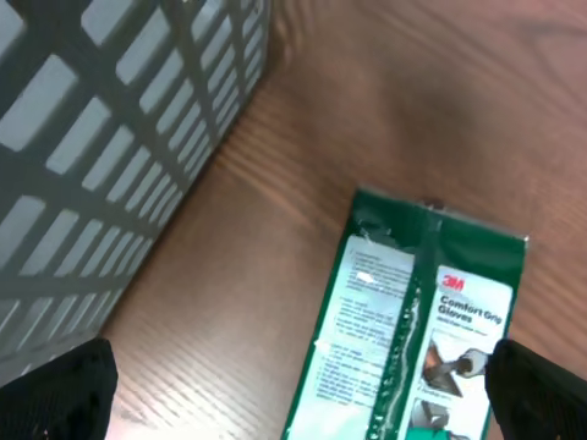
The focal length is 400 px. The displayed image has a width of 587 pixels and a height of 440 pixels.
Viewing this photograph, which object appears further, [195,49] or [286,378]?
[286,378]

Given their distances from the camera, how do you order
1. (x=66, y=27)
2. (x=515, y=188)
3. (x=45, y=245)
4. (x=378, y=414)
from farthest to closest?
(x=515, y=188) → (x=378, y=414) → (x=45, y=245) → (x=66, y=27)

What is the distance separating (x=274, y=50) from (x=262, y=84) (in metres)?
0.034

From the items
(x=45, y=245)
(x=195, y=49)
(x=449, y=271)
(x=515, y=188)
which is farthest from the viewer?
(x=515, y=188)

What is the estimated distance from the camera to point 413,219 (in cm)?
30.5

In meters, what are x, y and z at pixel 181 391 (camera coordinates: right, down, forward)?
(-0.081, 0.124, 0.286)

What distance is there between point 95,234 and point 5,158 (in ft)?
0.241

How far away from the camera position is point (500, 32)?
34.6cm

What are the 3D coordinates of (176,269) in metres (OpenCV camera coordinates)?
(-0.088, 0.038, 0.303)

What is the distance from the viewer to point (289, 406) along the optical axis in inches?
11.20

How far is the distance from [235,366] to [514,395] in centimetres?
23.6

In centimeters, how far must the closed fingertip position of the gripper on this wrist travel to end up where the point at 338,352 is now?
20.0

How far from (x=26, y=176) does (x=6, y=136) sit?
0.054 feet

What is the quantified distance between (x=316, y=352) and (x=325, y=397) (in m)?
0.031

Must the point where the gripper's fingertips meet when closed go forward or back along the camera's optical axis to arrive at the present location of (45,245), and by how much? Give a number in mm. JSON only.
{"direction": "forward", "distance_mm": 45}

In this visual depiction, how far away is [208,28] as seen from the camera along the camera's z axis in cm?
16.4

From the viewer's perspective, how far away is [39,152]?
113mm

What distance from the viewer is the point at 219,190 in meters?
0.315

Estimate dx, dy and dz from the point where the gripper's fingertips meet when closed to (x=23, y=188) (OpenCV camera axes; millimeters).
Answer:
(-78, -43, 20)

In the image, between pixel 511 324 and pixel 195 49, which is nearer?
pixel 195 49

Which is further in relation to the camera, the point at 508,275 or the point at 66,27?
the point at 508,275

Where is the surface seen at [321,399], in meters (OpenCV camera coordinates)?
(0.019, 0.125, 0.276)

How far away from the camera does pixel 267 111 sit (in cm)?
32.8

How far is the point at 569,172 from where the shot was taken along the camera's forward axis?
321mm

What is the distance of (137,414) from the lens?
283mm

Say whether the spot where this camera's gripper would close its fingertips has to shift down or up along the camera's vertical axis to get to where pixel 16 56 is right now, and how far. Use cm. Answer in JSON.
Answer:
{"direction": "up", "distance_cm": 7.1}

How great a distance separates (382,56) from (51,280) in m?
0.300
